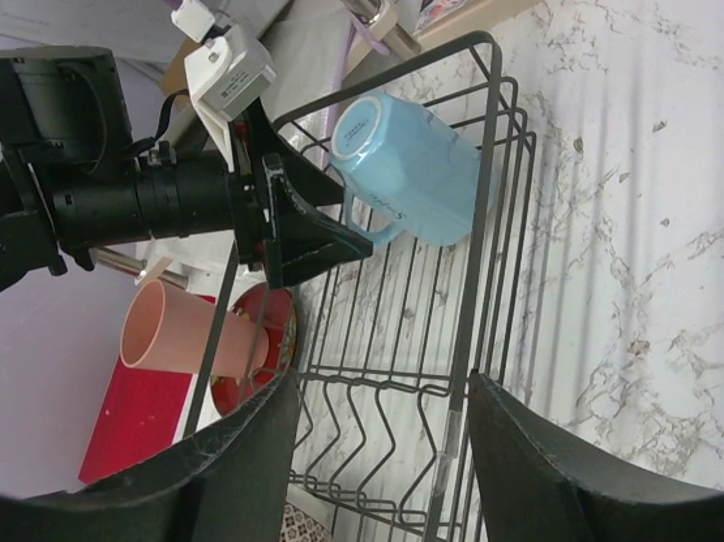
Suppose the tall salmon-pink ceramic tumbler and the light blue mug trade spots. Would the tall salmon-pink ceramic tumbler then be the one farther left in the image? No
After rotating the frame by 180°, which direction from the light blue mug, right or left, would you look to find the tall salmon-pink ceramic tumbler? Right
